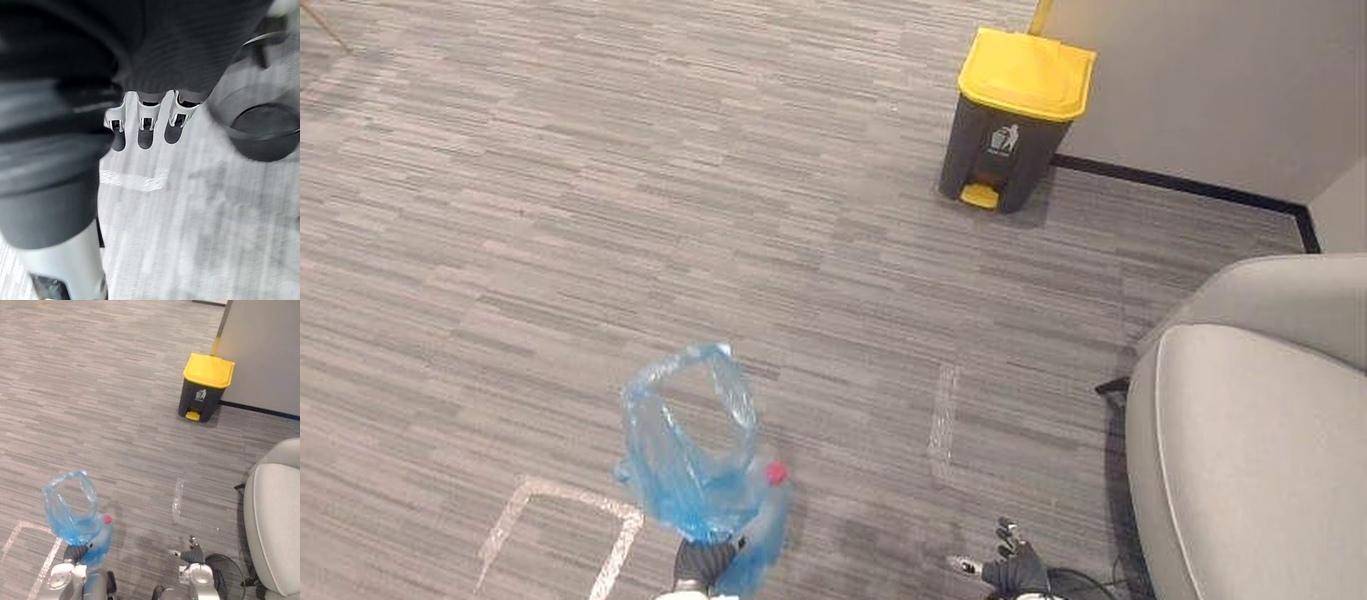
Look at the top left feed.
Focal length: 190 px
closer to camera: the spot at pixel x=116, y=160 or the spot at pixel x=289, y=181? Should be the spot at pixel x=289, y=181.
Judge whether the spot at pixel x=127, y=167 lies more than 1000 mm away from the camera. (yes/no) no
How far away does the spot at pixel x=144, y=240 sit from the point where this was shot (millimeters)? Roughly 646 mm.
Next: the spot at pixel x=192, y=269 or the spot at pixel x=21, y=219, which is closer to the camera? Should be the spot at pixel x=21, y=219.
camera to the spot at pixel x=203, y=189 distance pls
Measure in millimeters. Roughly 613 mm.
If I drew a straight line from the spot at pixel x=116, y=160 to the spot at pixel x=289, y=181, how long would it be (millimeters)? Just about 579 mm.
